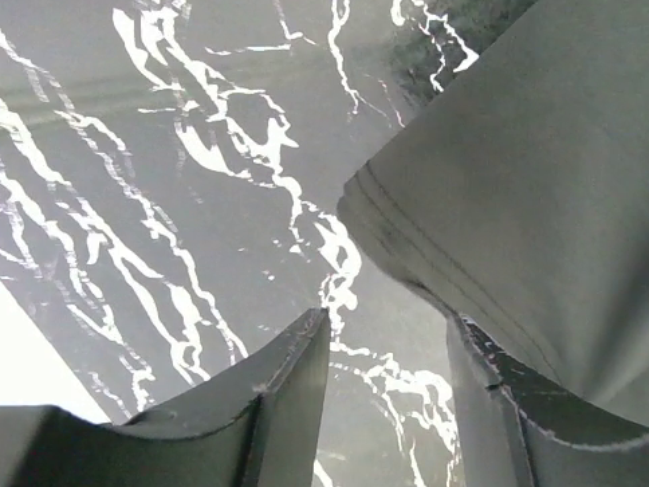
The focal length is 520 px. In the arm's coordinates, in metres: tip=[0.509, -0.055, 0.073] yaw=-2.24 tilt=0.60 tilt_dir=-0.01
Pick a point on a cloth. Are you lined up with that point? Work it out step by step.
Cloth: at (605, 193)
Where the gripper would land, going straight down: (449, 251)
Error right in the picture ≈ 0.052 m
Error up in the picture ≈ 0.030 m
Picture right, in the arm's axes = (cos(yaw), sin(yaw)) = (cos(-2.24), sin(-2.24)) = (-0.620, -0.784)
Picture up, in the arm's axes = (-sin(yaw), cos(yaw)) = (0.784, -0.620)
Move = error right × picture right + error up × picture up = 0.052 × (-0.620, -0.784) + 0.030 × (0.784, -0.620) = (-0.009, -0.059) m
Target = tip + move = (0.509, -0.055) + (-0.009, -0.059) = (0.500, -0.114) m
Length of the move = √((-0.009)² + (-0.059)²) = 0.060 m
Lined up (within 0.02 m)? 0.060 ≥ 0.02, so no
